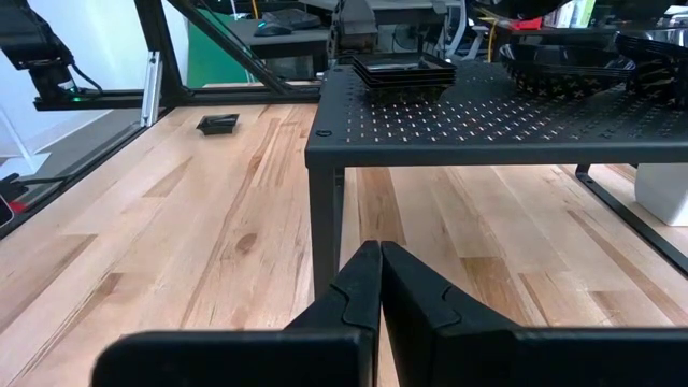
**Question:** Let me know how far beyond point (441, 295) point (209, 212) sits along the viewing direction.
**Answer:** The additional distance from the camera to point (209, 212), beyond point (441, 295), is 0.307 m.

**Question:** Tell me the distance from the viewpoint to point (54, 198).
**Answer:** The z-distance from the camera to point (54, 198) is 0.404 m.

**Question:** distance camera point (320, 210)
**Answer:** Along the camera's viewing axis, point (320, 210) is 0.203 m out.

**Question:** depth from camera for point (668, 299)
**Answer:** In camera coordinates, point (668, 299) has a depth of 0.266 m.

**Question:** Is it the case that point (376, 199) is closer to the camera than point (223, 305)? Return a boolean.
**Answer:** false

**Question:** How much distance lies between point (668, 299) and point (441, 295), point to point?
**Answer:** The distance of point (668, 299) from point (441, 295) is about 0.307 m.

